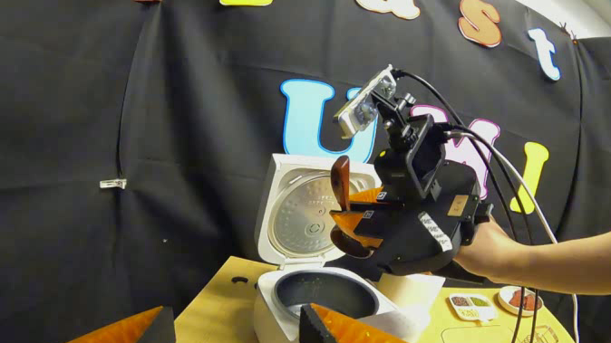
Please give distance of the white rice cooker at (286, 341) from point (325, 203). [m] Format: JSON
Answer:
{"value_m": 0.302}
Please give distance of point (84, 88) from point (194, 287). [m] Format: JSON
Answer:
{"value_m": 0.871}
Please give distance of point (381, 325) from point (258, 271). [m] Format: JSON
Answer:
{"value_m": 0.561}
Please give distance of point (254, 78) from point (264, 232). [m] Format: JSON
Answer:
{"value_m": 0.573}
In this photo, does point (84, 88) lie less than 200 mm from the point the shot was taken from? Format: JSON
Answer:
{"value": false}
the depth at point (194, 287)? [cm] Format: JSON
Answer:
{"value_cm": 94.5}
